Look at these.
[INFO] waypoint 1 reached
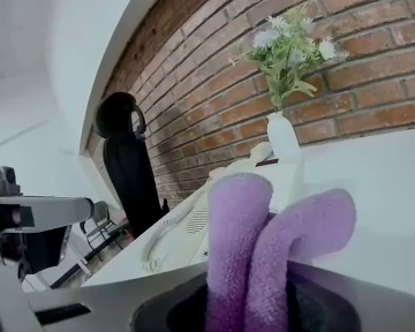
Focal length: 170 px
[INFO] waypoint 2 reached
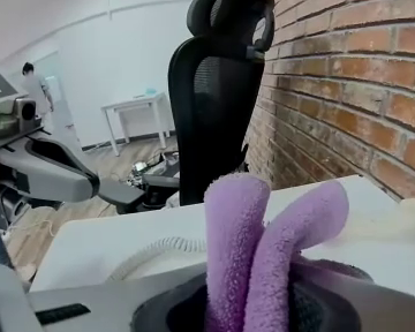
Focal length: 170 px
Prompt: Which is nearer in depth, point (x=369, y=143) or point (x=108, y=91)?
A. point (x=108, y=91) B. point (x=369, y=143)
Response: B.

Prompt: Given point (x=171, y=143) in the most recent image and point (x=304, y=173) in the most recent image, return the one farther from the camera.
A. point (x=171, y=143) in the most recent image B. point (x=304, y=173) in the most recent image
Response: A.

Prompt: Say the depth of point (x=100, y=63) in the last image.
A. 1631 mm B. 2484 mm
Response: B.

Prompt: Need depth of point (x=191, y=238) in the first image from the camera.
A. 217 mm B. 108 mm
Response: A.

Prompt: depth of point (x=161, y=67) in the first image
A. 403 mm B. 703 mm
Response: B.

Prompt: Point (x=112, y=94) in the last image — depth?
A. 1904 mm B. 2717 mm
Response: B.

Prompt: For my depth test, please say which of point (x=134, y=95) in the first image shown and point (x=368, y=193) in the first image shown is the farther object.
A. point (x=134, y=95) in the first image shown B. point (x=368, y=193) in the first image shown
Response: A.

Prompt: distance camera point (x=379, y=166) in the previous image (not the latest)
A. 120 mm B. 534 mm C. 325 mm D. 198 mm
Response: D.

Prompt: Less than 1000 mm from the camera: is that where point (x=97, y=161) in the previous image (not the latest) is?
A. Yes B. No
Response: B.

